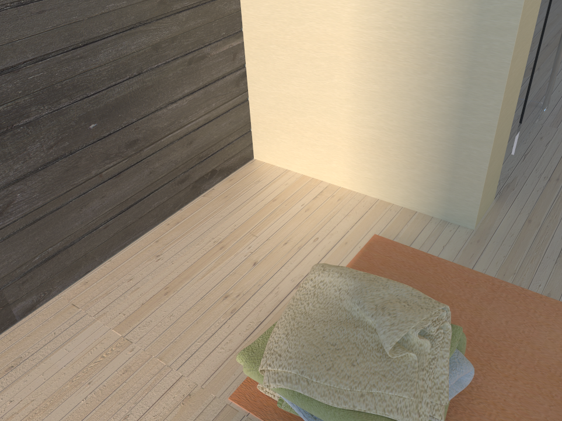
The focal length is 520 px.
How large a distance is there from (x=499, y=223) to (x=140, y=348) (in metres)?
1.15

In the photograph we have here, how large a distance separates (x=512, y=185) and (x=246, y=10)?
110cm

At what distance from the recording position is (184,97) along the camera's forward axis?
5.41ft

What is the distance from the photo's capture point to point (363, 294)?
114cm

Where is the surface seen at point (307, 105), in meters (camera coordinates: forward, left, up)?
(1.77, -0.09, 0.36)

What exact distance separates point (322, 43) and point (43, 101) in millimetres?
833

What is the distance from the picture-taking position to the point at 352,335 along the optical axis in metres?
1.10

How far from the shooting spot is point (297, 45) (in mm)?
1674

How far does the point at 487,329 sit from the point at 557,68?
142cm

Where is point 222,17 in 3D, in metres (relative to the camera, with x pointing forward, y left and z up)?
(1.68, 0.19, 0.62)

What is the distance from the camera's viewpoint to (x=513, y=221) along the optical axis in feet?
5.44

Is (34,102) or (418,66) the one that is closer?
(34,102)

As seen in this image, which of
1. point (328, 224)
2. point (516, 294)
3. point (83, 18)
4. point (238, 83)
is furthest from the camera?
point (238, 83)

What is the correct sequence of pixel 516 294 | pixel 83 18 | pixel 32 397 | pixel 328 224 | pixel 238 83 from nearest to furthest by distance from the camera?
1. pixel 32 397
2. pixel 83 18
3. pixel 516 294
4. pixel 328 224
5. pixel 238 83

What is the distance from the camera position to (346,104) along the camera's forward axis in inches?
66.0

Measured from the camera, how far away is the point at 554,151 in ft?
6.56

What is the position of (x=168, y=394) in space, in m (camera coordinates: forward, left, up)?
(1.19, 0.26, -0.42)

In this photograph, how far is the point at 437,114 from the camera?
1510mm

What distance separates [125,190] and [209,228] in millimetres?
296

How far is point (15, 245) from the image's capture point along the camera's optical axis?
1.31 m

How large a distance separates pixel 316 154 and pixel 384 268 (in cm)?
55

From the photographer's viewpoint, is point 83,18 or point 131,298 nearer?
point 83,18

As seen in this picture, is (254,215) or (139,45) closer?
(139,45)
